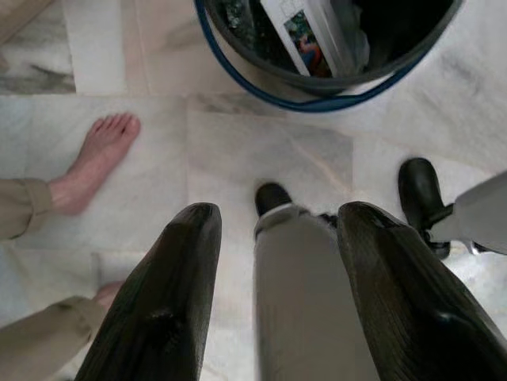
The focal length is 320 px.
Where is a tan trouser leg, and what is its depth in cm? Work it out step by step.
Pixel: (25, 198)
Endpoints: (26, 179), (26, 232)
Size in the image = 232 - 179 = 53 px
True size ≈ 8.9 cm
Depth = focal length * true size / size in the image = 320 * 8.9 / 53 = 53.7 cm
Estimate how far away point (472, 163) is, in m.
0.629
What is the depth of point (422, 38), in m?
0.366
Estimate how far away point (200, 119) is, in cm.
64.8
